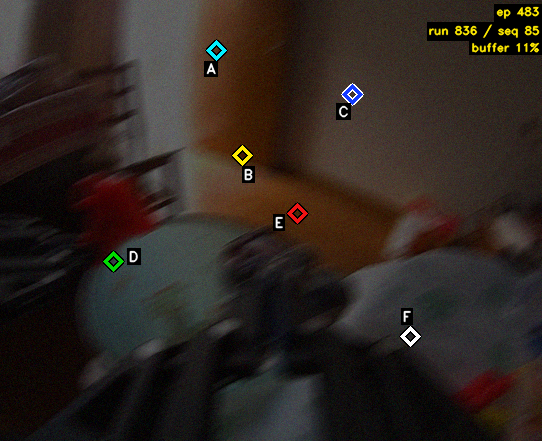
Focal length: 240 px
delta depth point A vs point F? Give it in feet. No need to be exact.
5
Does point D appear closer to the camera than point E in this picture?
yes
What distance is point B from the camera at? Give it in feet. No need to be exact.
6
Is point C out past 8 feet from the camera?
no
